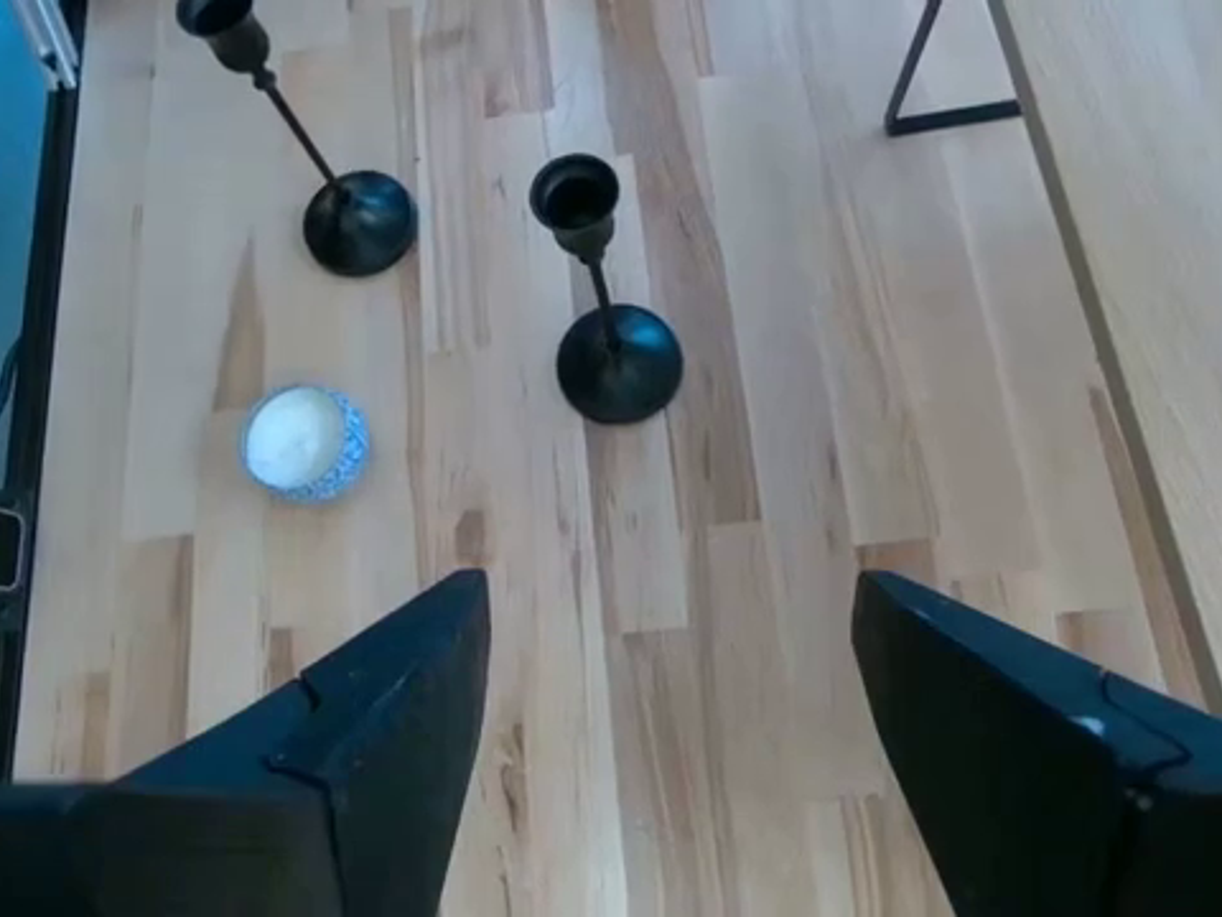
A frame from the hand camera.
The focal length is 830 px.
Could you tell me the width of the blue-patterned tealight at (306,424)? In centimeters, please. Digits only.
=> 6.4
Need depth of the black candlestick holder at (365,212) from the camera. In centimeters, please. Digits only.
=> 47.7
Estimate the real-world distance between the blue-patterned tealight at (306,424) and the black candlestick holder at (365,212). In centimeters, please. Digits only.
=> 13.2
